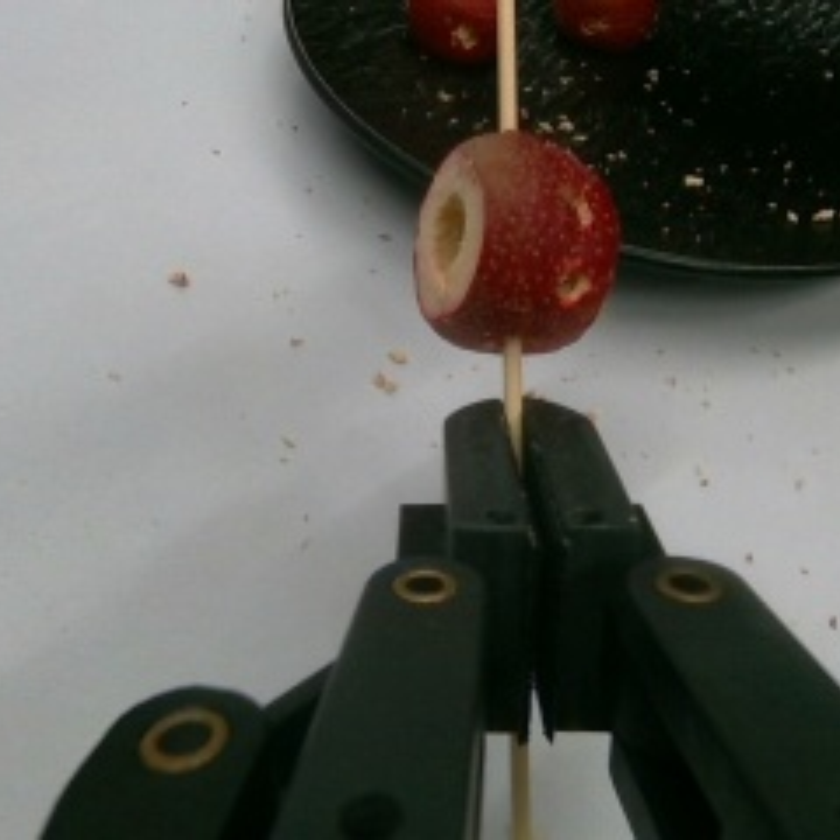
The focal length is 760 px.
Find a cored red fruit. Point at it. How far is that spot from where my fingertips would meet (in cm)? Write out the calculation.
Where the fingertips would meet: pixel (499, 470), depth ~ 11.4 cm
Cored red fruit: pixel (516, 246), depth ~ 8.0 cm
Forward = object depth - fingertip depth = 8.0 - 11.4 = -3.4 cm
Right of the fingertips ~ -0.1 cm
Down from the fingertips ~ -2.6 cm
Distance = sqrt(forward**2 + right**2 + down**2) = sqrt((-3.4)**2 + (-0.1)**2 + (-2.6)**2) = 4.3 cm
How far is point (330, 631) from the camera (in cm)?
13.1
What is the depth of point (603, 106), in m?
0.22
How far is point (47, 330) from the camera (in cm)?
16.2
